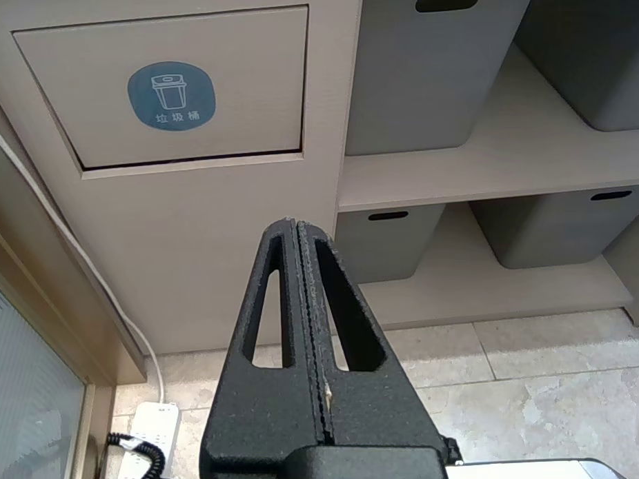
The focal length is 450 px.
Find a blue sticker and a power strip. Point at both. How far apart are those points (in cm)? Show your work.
Blue sticker: pixel (171, 94), depth ≈ 52.1 cm
Power strip: pixel (156, 418), depth ≈ 92.6 cm
Gap in the image plane ≈ 53.9 cm
Depth gap = 92.6 - 52.1 = 40.5 cm
Straight-line distance = sqrt(gap in the image plane^2 + depth gap^2) = sqrt(53.9^2 + 40.5^2) = 67.4 cm
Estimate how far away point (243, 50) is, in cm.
48.3
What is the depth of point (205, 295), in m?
0.839
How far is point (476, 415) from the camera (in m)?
0.918
